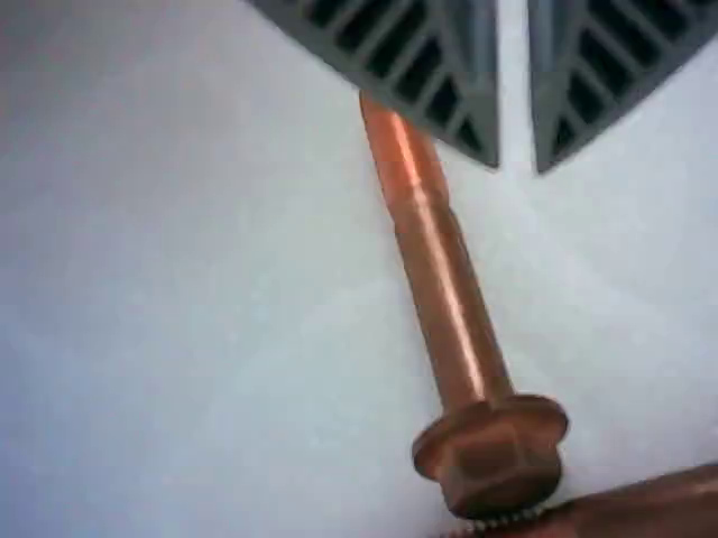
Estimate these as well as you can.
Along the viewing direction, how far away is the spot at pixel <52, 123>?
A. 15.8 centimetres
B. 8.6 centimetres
A
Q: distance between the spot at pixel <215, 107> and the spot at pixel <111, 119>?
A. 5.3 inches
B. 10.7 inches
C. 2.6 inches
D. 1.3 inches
D
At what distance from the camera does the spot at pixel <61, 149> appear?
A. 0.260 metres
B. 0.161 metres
B
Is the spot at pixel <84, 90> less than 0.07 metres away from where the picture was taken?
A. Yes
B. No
B
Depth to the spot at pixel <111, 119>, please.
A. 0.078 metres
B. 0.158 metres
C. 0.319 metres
B
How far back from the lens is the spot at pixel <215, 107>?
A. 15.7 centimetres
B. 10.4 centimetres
A
